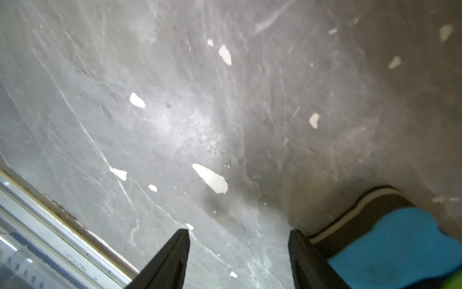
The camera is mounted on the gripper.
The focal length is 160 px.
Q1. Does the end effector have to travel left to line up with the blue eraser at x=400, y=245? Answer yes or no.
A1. no

